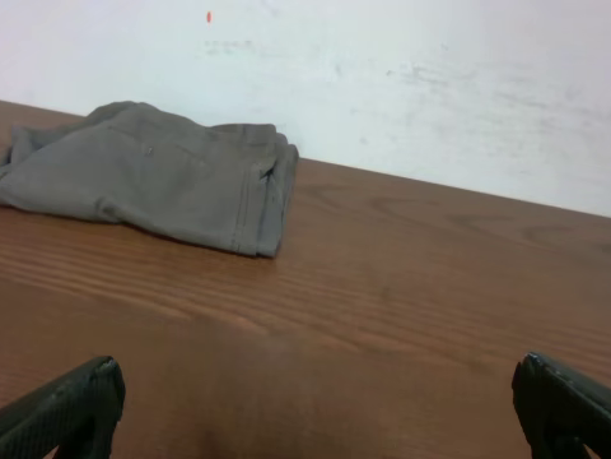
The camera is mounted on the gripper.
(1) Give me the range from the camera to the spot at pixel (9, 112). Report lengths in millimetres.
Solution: About 590 mm
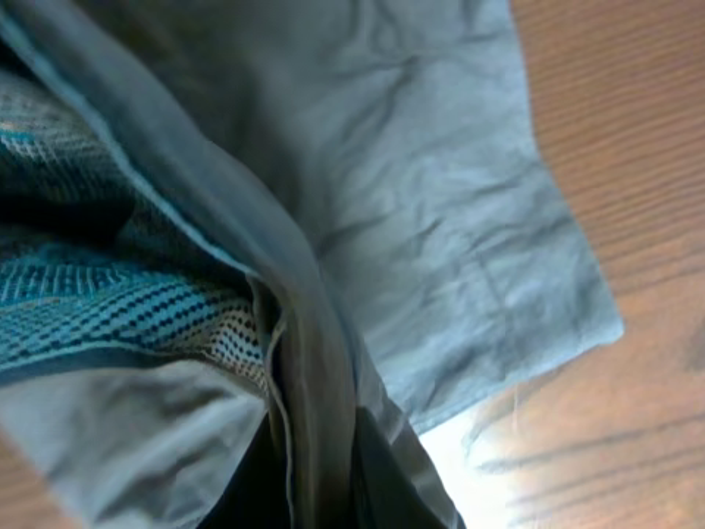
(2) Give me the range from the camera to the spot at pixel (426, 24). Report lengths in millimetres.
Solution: About 213 mm
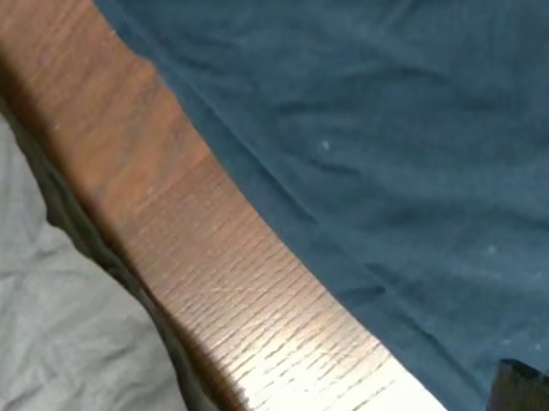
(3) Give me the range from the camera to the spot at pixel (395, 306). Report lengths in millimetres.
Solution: About 248 mm
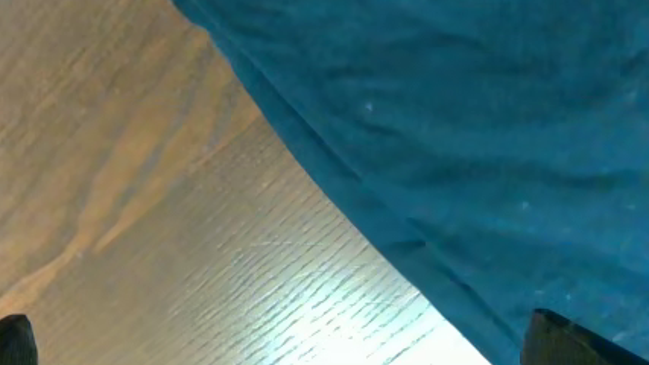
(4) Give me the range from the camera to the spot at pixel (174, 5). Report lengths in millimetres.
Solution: About 244 mm
